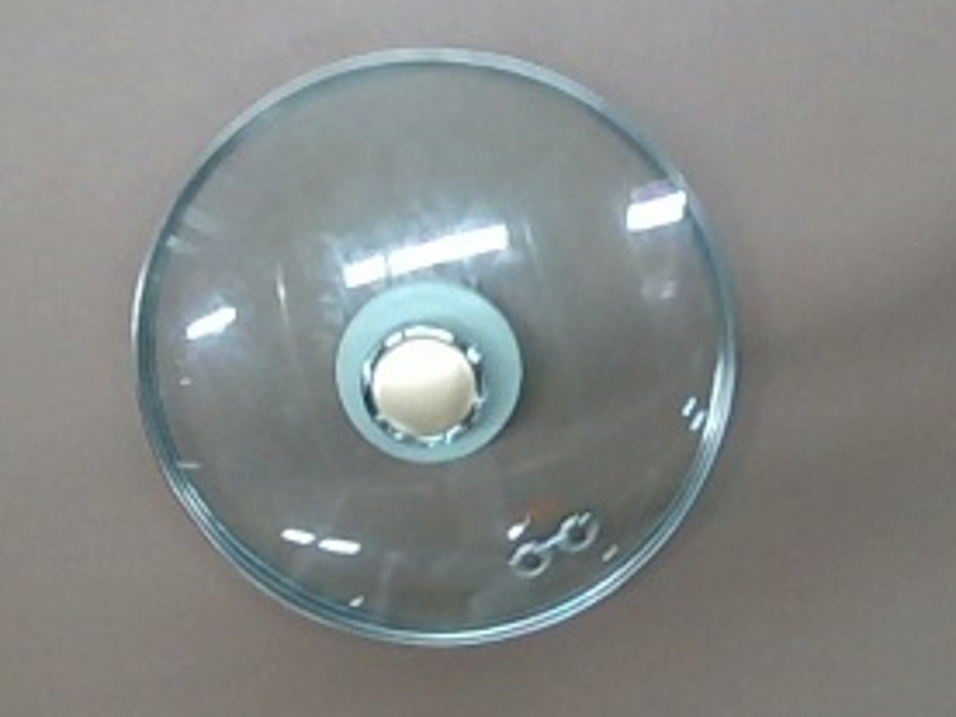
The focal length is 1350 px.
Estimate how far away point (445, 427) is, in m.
0.50
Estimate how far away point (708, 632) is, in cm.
54.0
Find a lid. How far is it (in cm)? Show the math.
Position in the image: (438, 310)
Edge pixels: (136, 348), (732, 348)
Span in pixels = 732 − 136 = 596 px
Physical span ≈ 23.6 cm
Distance = focal length × physical span ÷ span in pixels = 1350 × 23.6 ÷ 596 = 53.5 cm
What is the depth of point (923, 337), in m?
0.52
